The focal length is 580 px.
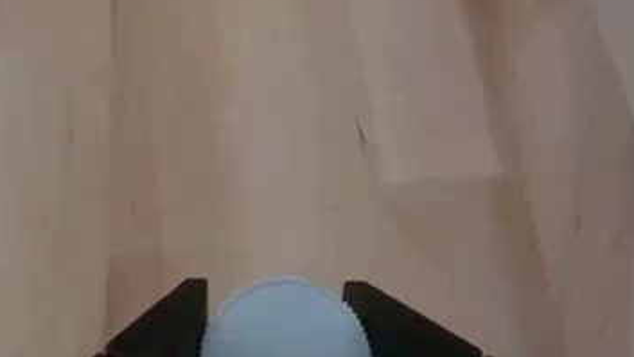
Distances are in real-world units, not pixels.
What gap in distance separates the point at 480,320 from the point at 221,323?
11.8 centimetres

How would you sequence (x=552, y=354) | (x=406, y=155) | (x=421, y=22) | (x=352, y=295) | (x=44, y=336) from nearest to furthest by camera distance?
(x=352, y=295)
(x=44, y=336)
(x=552, y=354)
(x=406, y=155)
(x=421, y=22)

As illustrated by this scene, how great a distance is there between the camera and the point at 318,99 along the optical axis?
20.6 cm

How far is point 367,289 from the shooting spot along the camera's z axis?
0.103 meters

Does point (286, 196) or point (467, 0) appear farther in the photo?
point (467, 0)

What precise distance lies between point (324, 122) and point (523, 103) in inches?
2.80

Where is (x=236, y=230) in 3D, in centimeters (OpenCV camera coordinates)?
(-2.6, 1.6, 18.1)

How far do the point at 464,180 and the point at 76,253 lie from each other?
127 millimetres

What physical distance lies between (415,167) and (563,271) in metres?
0.055

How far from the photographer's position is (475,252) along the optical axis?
191mm

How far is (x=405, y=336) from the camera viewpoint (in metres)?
0.083

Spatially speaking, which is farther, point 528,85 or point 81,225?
point 528,85

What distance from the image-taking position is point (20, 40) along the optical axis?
198 millimetres

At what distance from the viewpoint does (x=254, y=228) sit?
0.182 metres

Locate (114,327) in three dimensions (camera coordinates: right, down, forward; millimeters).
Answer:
(-60, 44, 162)

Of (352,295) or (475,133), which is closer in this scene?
(352,295)

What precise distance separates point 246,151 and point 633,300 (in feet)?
0.422

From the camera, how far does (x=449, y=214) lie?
0.195 m

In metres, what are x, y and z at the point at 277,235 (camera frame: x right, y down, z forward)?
(-0.013, 0.018, 0.183)

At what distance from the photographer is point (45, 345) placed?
0.514 feet

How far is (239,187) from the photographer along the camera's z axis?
187 mm

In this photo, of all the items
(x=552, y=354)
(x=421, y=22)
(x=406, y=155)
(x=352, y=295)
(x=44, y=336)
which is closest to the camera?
(x=352, y=295)

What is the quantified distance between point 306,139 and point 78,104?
0.258 feet
